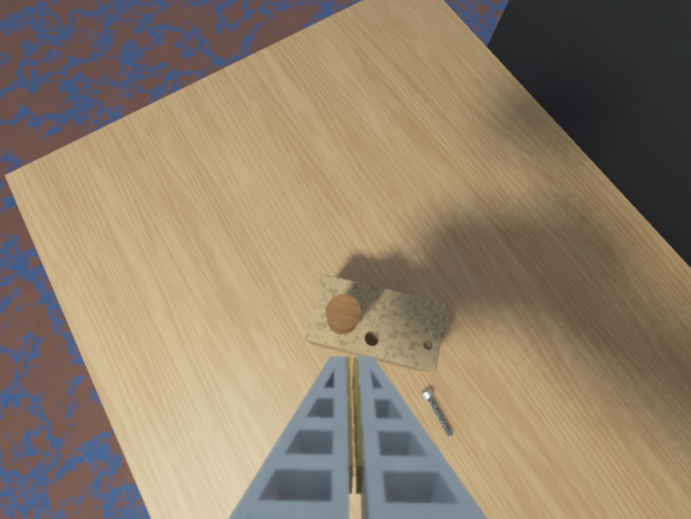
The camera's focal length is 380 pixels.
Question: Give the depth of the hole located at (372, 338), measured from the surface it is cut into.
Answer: 1.5 cm.

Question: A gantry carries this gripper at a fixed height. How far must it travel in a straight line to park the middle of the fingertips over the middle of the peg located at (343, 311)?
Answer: 3.1 cm.

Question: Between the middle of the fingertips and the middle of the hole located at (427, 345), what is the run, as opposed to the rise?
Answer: 6.0 cm.

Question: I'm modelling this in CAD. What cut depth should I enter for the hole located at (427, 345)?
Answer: 0.4 cm.

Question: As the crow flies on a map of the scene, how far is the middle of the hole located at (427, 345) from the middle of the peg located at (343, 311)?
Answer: 6.1 cm.

